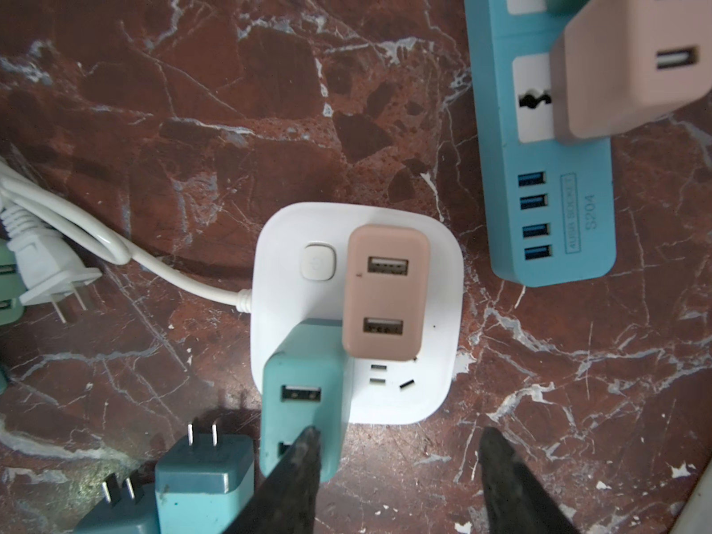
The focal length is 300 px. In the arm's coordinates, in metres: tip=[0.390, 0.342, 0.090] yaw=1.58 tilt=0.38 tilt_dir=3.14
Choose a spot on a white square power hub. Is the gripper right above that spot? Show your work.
White square power hub: pixel (442, 297)
Where the gripper would land: (392, 368)
Gap right in the picture ≈ 0.024 m
Gap up in the picture ≈ 0.033 m
Picture right, in the arm's axes = (cos(yaw), sin(yaw)) = (cos(1.58), sin(1.58)) = (-0.009, 1.000)
Picture up, in the arm's axes = (-sin(yaw), cos(yaw)) = (-1.000, -0.009)
Move = gap right * picture right + gap up * picture up = 0.024 * (-0.009, 1.000) + 0.033 * (-1.000, -0.009) = (-0.033, 0.024) m
Goal = tip + move = (0.390, 0.342) + (-0.033, 0.024) = (0.357, 0.366) m
Length of the move = sqrt((-0.033)^2 + 0.024^2) = 0.041 m
Lined up (within 0.02 m)? 0.041 >= 0.02, so no
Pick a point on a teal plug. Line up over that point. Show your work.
Teal plug: pixel (304, 370)
Where the gripper would land: (392, 368)
Gap right in the picture ≈ -0.029 m
Gap up in the picture ≈ 0.018 m
Picture right, in the arm's axes = (cos(yaw), sin(yaw)) = (cos(1.58), sin(1.58)) = (-0.009, 1.000)
Picture up, in the arm's axes = (-sin(yaw), cos(yaw)) = (-1.000, -0.009)
Move = gap right * picture right + gap up * picture up = -0.029 * (-0.009, 1.000) + 0.018 * (-1.000, -0.009) = (-0.018, -0.029) m
Goal = tip + move = (0.390, 0.342) + (-0.018, -0.029) = (0.372, 0.313) m
Length of the move = sqrt((-0.018)^2 + (-0.029)^2) = 0.034 m
Lined up before moving (within 0.02 m)? 0.034 >= 0.02, so no
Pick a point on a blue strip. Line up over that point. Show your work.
Blue strip: pixel (549, 185)
Where the gripper would land: (392, 368)
Gap right in the picture ≈ 0.072 m
Gap up in the picture ≈ 0.081 m
Picture right, in the arm's axes = (cos(yaw), sin(yaw)) = (cos(1.58), sin(1.58)) = (-0.009, 1.000)
Picture up, in the arm's axes = (-sin(yaw), cos(yaw)) = (-1.000, -0.009)
Move = gap right * picture right + gap up * picture up = 0.072 * (-0.009, 1.000) + 0.081 * (-1.000, -0.009) = (-0.082, 0.071) m
Goal = tip + move = (0.390, 0.342) + (-0.082, 0.071) = (0.308, 0.413) m
Length of the move = sqrt((-0.082)^2 + 0.071^2) = 0.108 m
Lined up before moving (within 0.02 m)? 0.108 >= 0.02, so no
